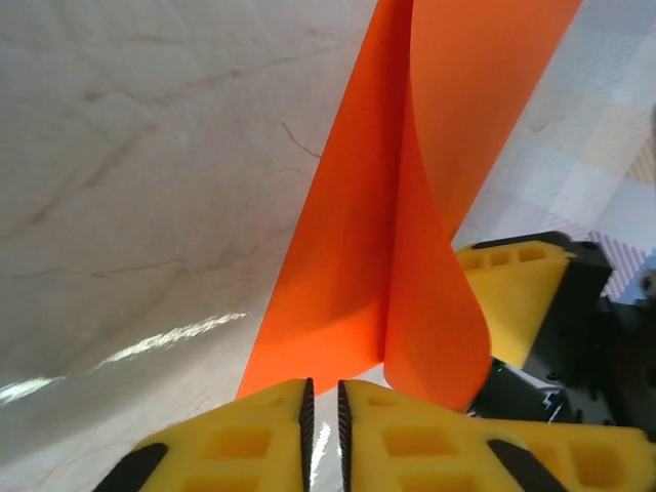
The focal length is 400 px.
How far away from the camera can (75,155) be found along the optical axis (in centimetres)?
5.5

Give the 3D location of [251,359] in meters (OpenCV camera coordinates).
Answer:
(-0.020, 0.031, 0.113)

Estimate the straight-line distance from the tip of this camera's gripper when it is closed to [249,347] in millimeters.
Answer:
27

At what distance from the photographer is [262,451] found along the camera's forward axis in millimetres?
74

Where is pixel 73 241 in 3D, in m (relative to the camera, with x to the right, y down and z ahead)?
(-0.038, -0.001, 0.061)

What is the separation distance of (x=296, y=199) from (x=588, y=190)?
0.39 meters

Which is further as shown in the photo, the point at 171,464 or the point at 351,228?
the point at 351,228

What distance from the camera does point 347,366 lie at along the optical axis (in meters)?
0.17

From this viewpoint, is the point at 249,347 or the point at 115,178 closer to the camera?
the point at 115,178

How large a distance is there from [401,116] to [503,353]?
0.12 meters

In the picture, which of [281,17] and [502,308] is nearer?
[281,17]

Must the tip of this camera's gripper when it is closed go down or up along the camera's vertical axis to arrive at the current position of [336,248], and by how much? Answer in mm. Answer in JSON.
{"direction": "up", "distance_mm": 35}

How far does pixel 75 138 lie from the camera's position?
0.178 feet

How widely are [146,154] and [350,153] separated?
5.0cm

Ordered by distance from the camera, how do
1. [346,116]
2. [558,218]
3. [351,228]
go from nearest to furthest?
[346,116]
[351,228]
[558,218]

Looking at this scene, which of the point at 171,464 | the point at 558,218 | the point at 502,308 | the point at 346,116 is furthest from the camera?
the point at 558,218

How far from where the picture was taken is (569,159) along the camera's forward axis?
0.870 ft

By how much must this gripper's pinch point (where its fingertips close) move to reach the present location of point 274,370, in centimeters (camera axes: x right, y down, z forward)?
(-1.6, 0.3, 3.2)

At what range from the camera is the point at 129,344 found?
0.08m

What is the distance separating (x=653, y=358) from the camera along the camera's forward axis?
123 mm

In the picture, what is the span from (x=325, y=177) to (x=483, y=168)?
94 millimetres

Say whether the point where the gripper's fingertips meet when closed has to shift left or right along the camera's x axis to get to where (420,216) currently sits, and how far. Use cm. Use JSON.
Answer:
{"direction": "right", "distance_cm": 2.7}

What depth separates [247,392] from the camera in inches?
4.70

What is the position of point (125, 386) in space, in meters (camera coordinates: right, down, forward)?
(-0.041, 0.029, 0.083)

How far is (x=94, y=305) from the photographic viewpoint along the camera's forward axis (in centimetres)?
6.9

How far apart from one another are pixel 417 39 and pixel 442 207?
7.1cm

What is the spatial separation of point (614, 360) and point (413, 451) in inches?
4.50
